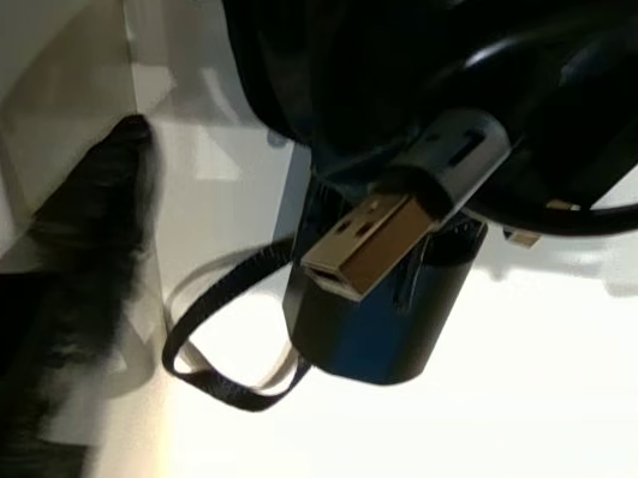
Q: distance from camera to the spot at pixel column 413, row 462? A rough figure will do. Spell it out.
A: twenty-five centimetres
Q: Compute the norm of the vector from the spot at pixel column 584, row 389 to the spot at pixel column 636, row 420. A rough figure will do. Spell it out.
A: two centimetres
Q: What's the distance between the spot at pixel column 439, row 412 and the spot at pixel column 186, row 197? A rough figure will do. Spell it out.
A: ten centimetres
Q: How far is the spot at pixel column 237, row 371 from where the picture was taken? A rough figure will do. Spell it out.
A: twenty-three centimetres
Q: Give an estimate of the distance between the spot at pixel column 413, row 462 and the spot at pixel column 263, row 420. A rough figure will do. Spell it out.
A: five centimetres
